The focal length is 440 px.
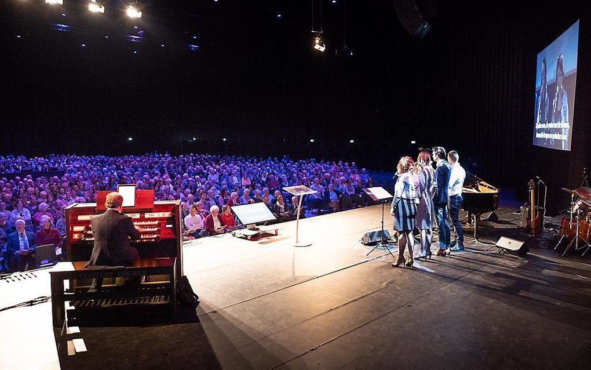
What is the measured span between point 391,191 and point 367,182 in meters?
1.50

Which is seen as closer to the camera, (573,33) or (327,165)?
(573,33)

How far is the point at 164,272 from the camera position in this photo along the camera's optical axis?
3902 mm

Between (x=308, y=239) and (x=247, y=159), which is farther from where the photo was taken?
(x=247, y=159)

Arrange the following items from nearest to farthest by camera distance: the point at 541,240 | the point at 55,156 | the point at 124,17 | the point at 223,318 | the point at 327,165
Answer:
the point at 223,318, the point at 541,240, the point at 124,17, the point at 327,165, the point at 55,156

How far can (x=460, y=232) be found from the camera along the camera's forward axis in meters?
6.26

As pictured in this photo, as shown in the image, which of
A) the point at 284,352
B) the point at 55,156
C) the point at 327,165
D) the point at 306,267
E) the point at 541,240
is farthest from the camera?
the point at 55,156

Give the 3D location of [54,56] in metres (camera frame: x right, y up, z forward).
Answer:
(-12.01, 6.39, 21.69)

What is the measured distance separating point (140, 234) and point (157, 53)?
21.5 metres

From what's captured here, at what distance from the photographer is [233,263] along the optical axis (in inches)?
224

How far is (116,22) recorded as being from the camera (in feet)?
45.5

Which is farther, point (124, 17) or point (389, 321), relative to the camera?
point (124, 17)

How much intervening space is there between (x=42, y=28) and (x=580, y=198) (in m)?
17.0

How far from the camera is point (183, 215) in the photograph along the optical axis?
25.3 feet

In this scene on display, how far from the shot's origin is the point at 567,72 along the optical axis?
25.8 feet

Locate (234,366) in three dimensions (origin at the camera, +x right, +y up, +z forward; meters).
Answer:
(-0.44, -1.31, 3.13)

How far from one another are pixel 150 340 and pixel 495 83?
13136 millimetres

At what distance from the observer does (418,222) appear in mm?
5598

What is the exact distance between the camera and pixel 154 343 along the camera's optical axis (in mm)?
3502

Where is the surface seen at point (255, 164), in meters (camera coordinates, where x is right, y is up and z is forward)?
(-1.39, 0.70, 15.22)

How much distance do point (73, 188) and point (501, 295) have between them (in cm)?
860

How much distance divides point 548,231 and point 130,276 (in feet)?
22.2

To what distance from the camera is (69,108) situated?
2278cm
